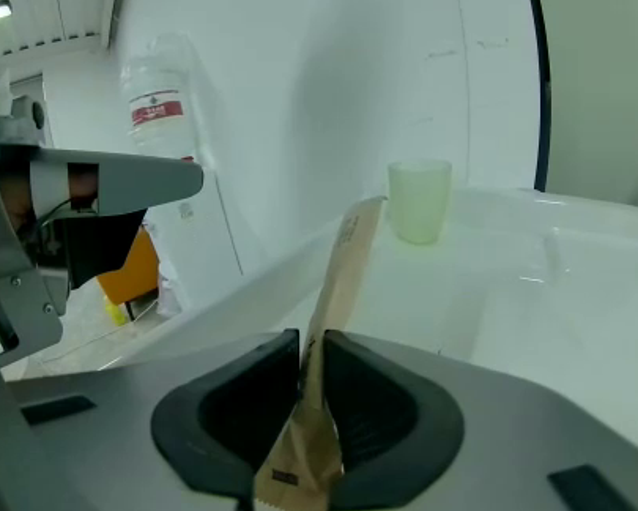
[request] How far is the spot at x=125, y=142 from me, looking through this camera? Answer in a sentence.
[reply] It's about 254.7 cm away.
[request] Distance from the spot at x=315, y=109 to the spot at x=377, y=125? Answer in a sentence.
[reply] It comes to 14.7 cm.
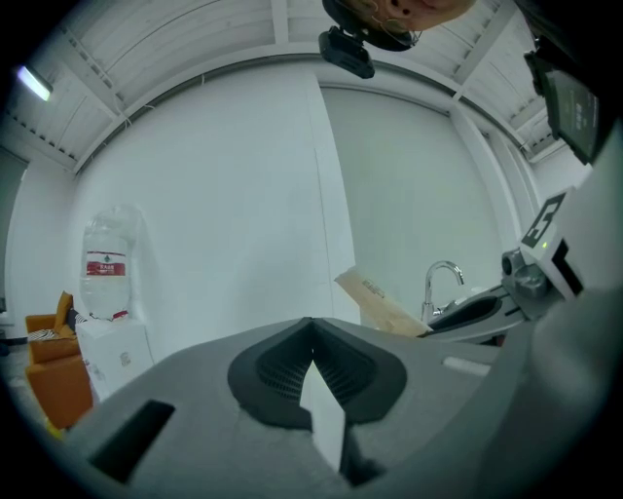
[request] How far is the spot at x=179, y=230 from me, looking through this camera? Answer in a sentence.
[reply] It's about 50.8 cm away.
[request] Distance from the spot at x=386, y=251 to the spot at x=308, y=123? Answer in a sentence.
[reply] It comes to 80.3 cm.
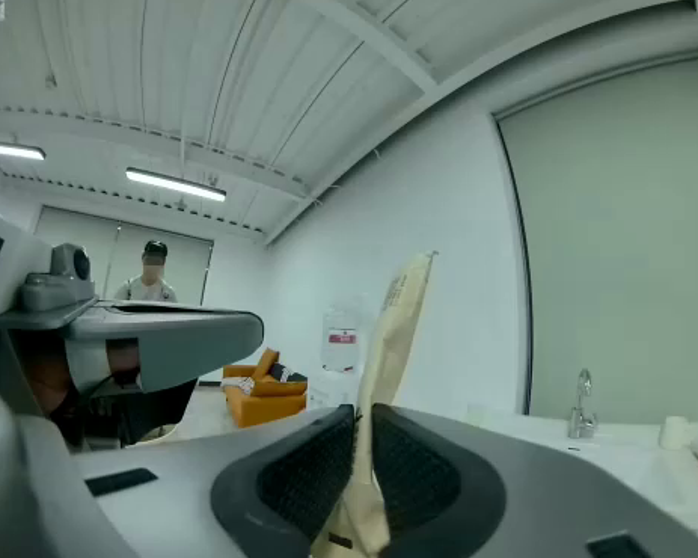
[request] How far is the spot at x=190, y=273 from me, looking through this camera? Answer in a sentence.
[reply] It's about 373.9 cm away.
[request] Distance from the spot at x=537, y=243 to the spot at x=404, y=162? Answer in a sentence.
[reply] It comes to 121.1 cm.
